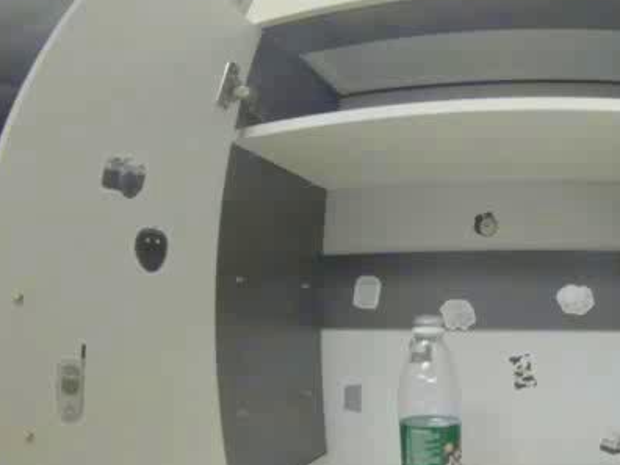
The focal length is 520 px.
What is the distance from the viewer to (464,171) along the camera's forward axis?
24.83 inches

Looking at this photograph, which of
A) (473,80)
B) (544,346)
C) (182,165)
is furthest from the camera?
(473,80)

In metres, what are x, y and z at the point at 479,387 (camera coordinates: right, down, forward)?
(0.222, 0.235, 0.607)

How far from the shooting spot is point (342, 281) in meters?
0.74

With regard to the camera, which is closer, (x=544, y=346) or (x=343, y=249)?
(x=544, y=346)

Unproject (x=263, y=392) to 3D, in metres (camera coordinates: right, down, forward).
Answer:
(-0.063, 0.202, 0.564)

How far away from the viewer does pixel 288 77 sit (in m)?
0.65

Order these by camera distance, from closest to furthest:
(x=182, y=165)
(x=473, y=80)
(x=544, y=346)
(x=182, y=165) → (x=544, y=346) → (x=473, y=80)

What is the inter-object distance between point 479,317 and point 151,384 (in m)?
0.44

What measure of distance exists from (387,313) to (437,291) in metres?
0.08

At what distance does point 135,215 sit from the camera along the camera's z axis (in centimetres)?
39.9

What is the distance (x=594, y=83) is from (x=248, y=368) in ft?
2.12

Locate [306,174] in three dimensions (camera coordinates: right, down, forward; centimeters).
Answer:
(-0.9, -8.9, 68.9)

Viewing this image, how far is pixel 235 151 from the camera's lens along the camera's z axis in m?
0.55

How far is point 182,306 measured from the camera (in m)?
0.45

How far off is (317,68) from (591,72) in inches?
15.32

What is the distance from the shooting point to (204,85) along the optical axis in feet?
1.56

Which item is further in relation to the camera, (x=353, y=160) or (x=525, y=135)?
(x=353, y=160)

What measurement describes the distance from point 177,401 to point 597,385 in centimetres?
50.9

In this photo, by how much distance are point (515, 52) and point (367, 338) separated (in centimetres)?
49.7

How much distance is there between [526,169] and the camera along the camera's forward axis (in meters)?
0.59

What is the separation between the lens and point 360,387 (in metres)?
0.69
